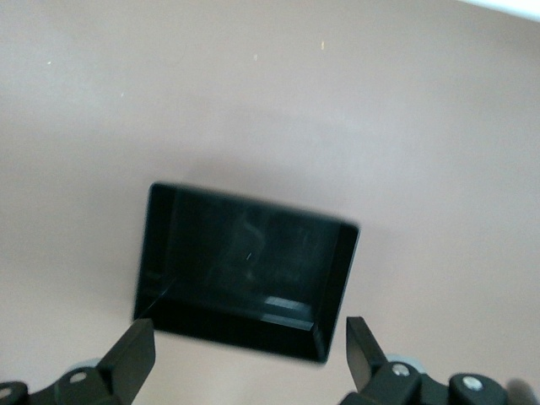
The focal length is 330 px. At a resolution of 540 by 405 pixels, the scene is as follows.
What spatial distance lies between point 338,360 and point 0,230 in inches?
26.95

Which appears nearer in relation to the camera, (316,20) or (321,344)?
(316,20)

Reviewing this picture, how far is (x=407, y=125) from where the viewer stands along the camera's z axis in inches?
21.26

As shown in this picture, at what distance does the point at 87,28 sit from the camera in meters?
0.543

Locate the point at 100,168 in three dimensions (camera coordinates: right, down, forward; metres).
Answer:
(-0.307, -0.064, 0.581)

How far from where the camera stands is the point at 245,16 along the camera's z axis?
1.727ft

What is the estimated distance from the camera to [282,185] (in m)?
0.569

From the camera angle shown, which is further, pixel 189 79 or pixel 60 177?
pixel 60 177

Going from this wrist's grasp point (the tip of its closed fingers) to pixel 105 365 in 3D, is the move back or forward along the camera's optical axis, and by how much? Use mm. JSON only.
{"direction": "back", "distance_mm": 50}

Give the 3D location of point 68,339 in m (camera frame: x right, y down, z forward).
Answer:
(-0.402, 0.269, 0.639)

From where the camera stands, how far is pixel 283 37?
0.528 m

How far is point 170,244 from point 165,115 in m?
0.230

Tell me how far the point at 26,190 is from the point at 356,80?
24.35 inches

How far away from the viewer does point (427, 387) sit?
10.0 cm

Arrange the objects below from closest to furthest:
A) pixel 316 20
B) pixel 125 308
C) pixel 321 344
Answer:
pixel 316 20 → pixel 321 344 → pixel 125 308

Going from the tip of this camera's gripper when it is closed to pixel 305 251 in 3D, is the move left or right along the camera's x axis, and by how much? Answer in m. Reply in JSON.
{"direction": "right", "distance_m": 0.069}

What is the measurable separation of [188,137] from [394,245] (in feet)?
1.333

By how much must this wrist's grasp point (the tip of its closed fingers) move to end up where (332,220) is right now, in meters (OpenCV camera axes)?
(0.117, -0.030, 0.408)

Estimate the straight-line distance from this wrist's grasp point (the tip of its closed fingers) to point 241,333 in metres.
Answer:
0.441

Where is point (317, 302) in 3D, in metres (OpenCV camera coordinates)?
(0.084, 0.182, 0.600)

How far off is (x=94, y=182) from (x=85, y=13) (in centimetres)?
28.4

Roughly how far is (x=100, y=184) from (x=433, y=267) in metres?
0.615

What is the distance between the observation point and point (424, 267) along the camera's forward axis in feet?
1.901

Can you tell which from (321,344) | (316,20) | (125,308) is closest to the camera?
(316,20)

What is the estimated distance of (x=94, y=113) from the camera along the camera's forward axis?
56.6cm

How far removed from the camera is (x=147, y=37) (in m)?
0.540
